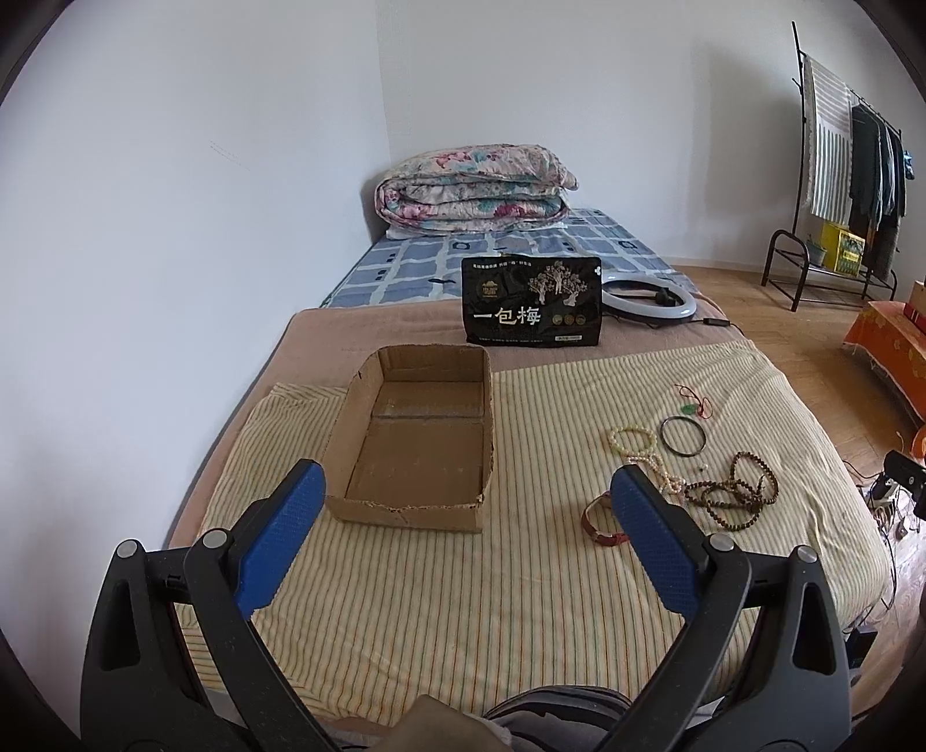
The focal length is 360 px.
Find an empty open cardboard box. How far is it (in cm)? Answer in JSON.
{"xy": [417, 446], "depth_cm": 43.1}
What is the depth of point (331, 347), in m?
0.65
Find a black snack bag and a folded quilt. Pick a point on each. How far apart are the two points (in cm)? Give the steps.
Black snack bag: pixel (531, 301), depth ≈ 57.8 cm
Folded quilt: pixel (472, 191), depth ≈ 118.3 cm
Gap across the image ≈ 52.9 cm
Depth gap = 118.3 - 57.8 = 60.5 cm
Distance = √(gap across the image² + depth gap²) = √(52.9² + 60.5²) = 80.4 cm
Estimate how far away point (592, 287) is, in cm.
55.4
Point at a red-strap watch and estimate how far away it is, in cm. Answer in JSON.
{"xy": [602, 521], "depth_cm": 33.0}
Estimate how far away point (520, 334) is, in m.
0.60
